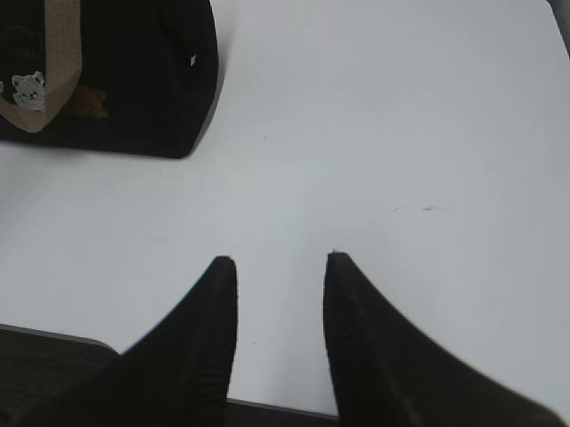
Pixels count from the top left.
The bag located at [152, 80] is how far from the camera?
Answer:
14.6 in
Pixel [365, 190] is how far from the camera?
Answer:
16.1 in
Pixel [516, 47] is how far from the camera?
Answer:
20.4 in
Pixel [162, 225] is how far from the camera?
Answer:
15.4 in
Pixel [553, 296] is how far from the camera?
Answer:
13.9 in
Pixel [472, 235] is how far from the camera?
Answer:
15.1 in
